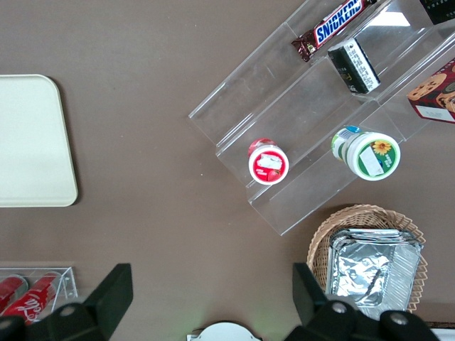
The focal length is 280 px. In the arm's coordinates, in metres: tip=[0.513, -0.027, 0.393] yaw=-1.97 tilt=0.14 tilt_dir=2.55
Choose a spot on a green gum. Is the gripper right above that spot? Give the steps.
Green gum: pixel (367, 154)
Going straight down, the gripper lands at: (232, 144)
Gap right in the picture: about 0.159 m
Gap up in the picture: about 0.026 m (as if seen from straight overhead; perspective puts the point's pixel below the landing spot)
Picture right, in the arm's axes = (cos(yaw), sin(yaw)) = (cos(-1.97), sin(-1.97)) = (-0.389, -0.921)
Picture up, in the arm's axes = (-sin(yaw), cos(yaw)) = (0.921, -0.389)
Move = gap right * picture right + gap up * picture up = 0.159 * (-0.389, -0.921) + 0.026 * (0.921, -0.389) = (-0.038, -0.157) m
Goal = tip + move = (0.513, -0.027) + (-0.038, -0.157) = (0.475, -0.184) m
Length of the move = sqrt((-0.038)^2 + (-0.157)^2) = 0.162 m
Lined up (within 0.02 m)? 0.162 >= 0.02, so no
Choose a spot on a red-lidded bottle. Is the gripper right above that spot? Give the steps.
Red-lidded bottle: pixel (269, 161)
Going straight down, the gripper lands at: (232, 144)
Gap right in the picture: about 0.055 m
Gap up in the picture: about 0.004 m
Picture right, in the arm's axes = (cos(yaw), sin(yaw)) = (cos(-1.97), sin(-1.97)) = (-0.389, -0.921)
Picture up, in the arm's axes = (-sin(yaw), cos(yaw)) = (0.921, -0.389)
Move = gap right * picture right + gap up * picture up = 0.055 * (-0.389, -0.921) + 0.004 * (0.921, -0.389) = (-0.018, -0.052) m
Goal = tip + move = (0.513, -0.027) + (-0.018, -0.052) = (0.495, -0.079) m
Length of the move = sqrt((-0.018)^2 + (-0.052)^2) = 0.055 m
Lined up (within 0.02 m)? 0.055 >= 0.02, so no
